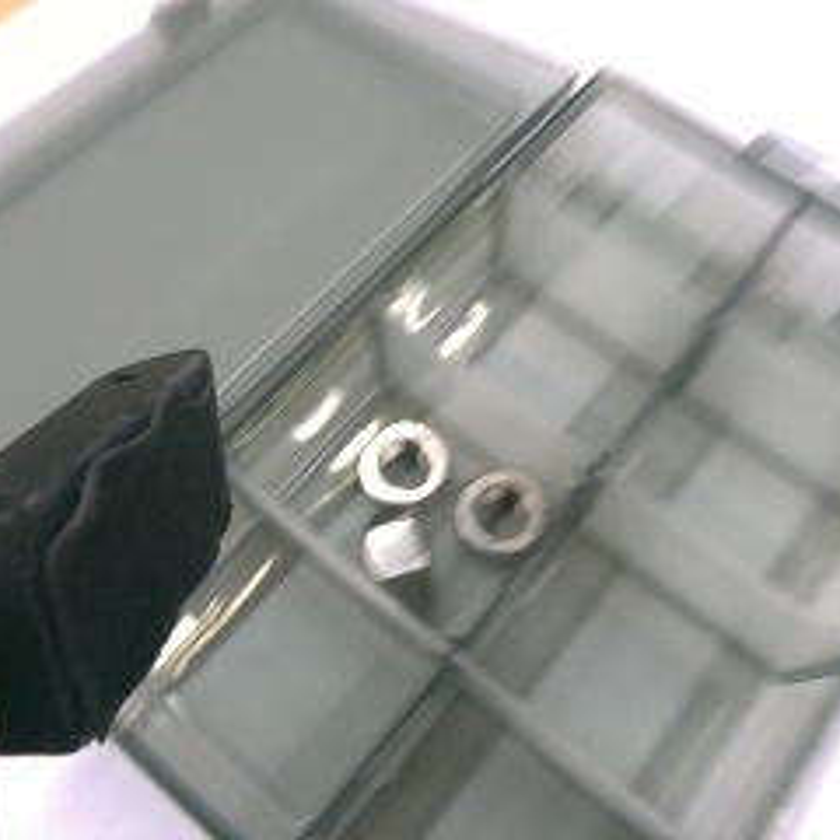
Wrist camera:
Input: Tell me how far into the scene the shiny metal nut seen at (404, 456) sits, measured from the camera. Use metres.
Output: 0.196 metres
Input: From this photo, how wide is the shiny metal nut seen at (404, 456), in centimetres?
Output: 2.2 centimetres
